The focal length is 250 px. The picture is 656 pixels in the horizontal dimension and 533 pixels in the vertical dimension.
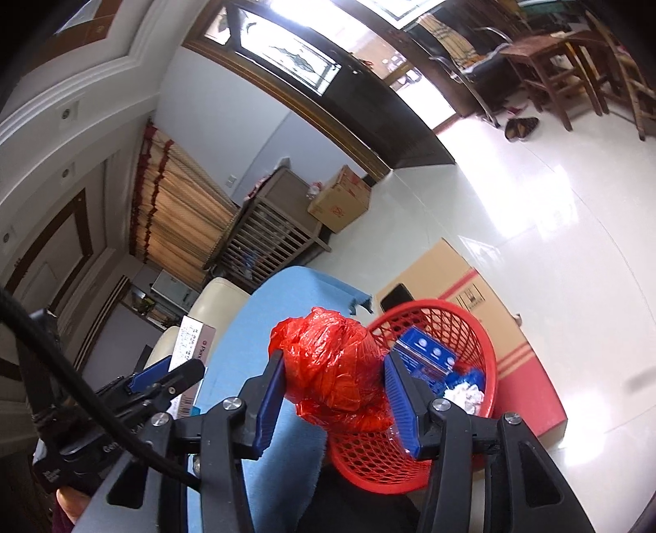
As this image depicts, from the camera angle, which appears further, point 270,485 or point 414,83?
point 414,83

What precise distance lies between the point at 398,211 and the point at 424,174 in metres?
0.394

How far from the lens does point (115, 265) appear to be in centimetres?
359.9

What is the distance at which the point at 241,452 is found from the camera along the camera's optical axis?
0.211ft

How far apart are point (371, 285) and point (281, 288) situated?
82.8cm

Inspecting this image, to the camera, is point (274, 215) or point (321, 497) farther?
point (274, 215)

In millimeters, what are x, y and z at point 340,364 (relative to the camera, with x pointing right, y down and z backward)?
(4, 36, -114)

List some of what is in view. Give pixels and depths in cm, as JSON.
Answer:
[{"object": "red plastic bag", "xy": [332, 373], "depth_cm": 11.3}]

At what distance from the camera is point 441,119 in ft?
6.446

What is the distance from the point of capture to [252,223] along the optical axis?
88.33 inches

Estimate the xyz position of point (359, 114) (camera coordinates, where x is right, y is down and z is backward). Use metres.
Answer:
(0.231, -1.417, -1.691)

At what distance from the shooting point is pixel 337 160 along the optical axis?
7.551 ft

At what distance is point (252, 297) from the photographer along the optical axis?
101.3 cm

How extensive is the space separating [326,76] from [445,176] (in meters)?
1.143

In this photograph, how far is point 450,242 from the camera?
1.136 meters

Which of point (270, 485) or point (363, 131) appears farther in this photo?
point (363, 131)

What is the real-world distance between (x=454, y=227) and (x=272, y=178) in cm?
173.0

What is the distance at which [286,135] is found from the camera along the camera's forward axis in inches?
85.24
